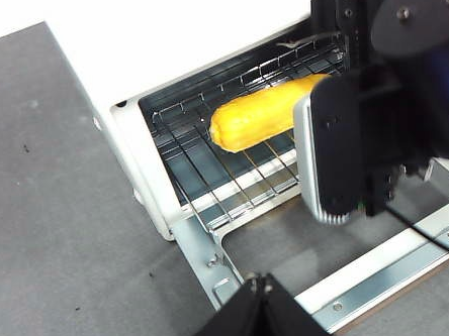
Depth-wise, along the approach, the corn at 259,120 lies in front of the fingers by 27.4 cm.
